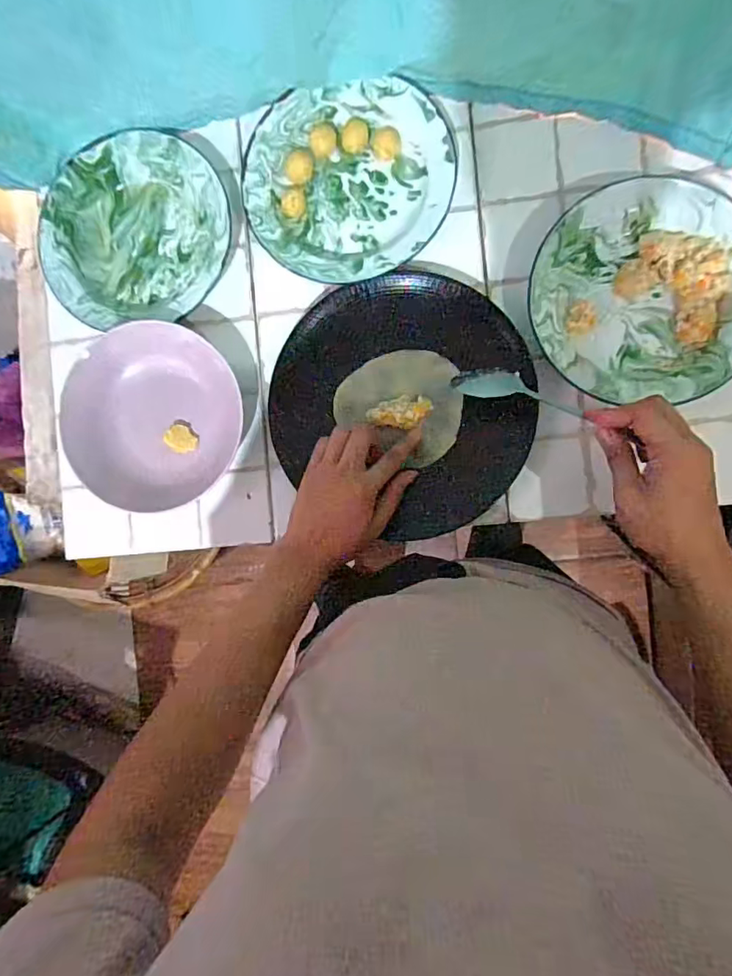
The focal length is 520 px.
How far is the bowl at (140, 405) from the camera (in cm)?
55.4
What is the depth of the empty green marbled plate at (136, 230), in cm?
56.6
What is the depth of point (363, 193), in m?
0.521
